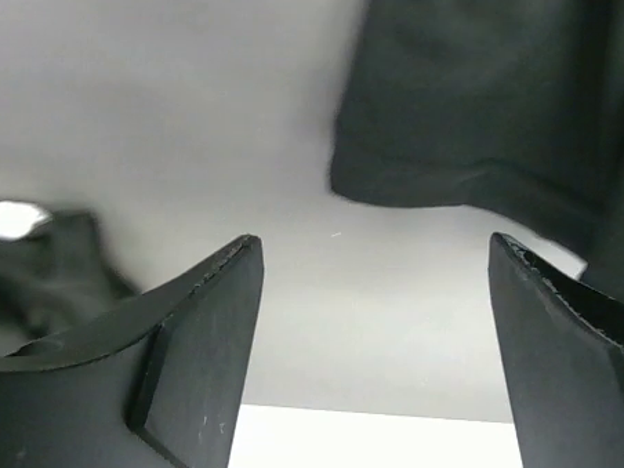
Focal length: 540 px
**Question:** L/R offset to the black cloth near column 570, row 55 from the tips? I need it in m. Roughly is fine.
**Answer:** 0.05 right

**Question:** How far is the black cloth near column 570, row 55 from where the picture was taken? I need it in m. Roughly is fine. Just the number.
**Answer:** 0.14

